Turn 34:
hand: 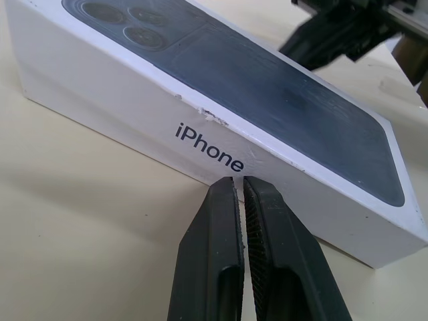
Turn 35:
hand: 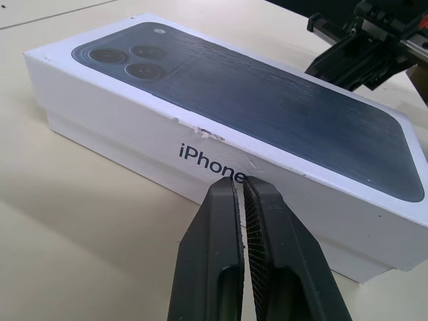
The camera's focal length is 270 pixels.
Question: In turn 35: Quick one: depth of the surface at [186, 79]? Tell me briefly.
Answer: The surface at [186, 79] is at a depth of 12.3cm.

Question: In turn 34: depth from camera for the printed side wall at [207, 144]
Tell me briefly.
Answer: The printed side wall at [207, 144] is at a depth of 9.5cm.

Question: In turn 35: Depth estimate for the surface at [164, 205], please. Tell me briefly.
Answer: The surface at [164, 205] sits 12.9cm from the camera.

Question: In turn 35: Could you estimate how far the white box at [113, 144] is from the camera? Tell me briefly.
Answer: The camera sees the white box at [113, 144] at a depth of 12.5cm.

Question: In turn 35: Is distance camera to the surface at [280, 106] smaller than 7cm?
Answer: No

